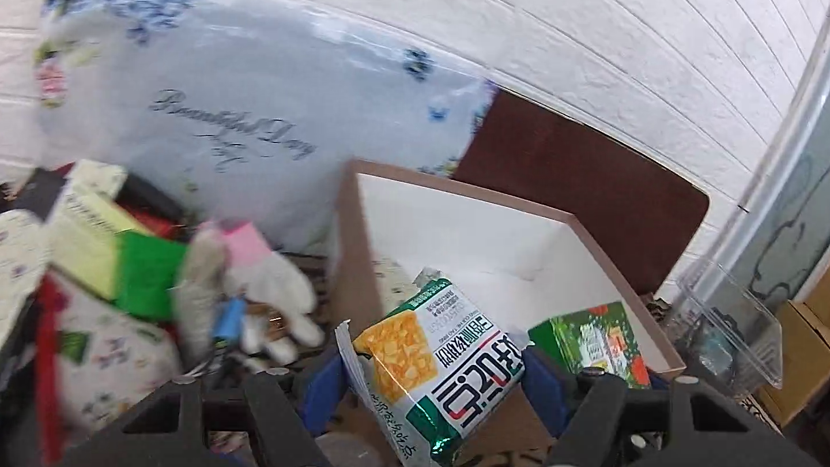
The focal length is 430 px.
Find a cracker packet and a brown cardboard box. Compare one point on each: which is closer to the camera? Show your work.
Cracker packet: pixel (433, 367), depth ~ 13.7 cm
Brown cardboard box: pixel (522, 260), depth ~ 56.6 cm
Compare the depths: 13.7 < 56.6
Closer: cracker packet
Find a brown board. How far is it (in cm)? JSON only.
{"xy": [637, 208], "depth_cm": 58.3}
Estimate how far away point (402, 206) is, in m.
0.466
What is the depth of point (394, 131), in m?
0.417
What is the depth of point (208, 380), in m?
0.264
